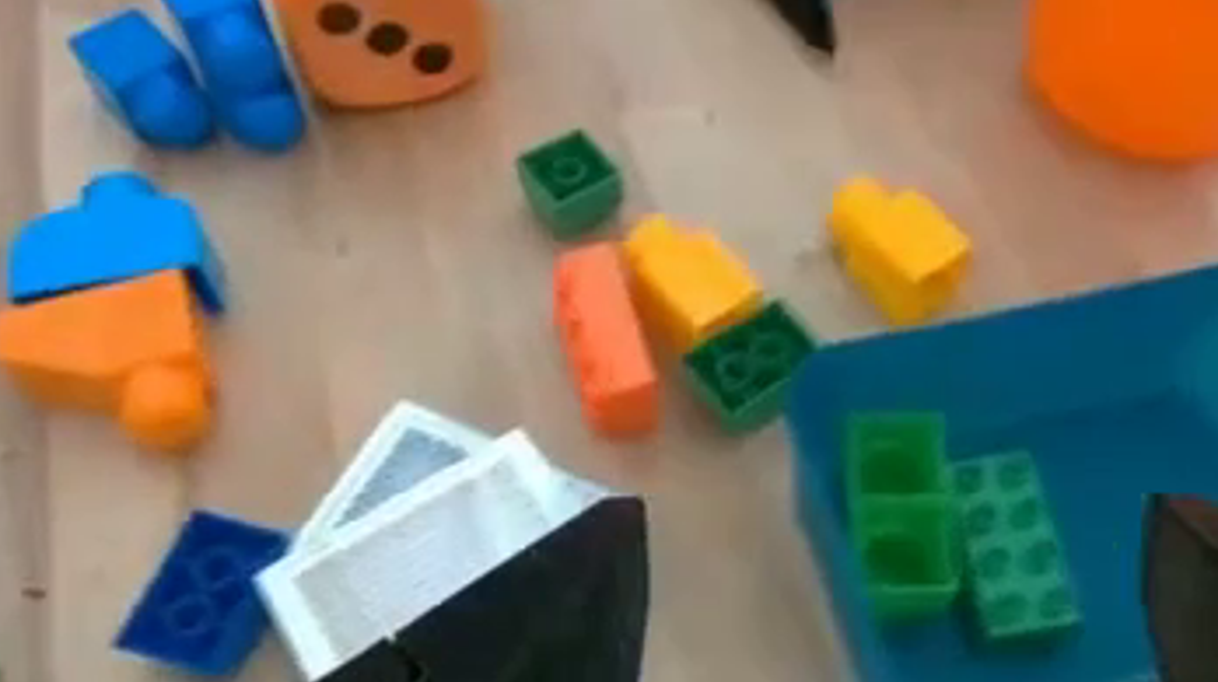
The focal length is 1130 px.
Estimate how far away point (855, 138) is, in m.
0.506
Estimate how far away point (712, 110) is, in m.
0.507
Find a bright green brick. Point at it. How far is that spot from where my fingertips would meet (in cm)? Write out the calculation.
Where the fingertips would meet: at (890, 539), depth ≈ 10.9 cm
Bright green brick: at (743, 368), depth ≈ 41.1 cm
Forward = object depth − fingertip depth = 41.1 − 10.9 = 30.2 cm
Right of the fingertips ≈ -2.4 cm
Down from the fingertips ≈ -1.1 cm
Straight-line distance = √(forward² + right² + down²) = √(30.2² + (-2.4)² + (-1.1)²) = 30.3 cm
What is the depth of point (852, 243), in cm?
45.0
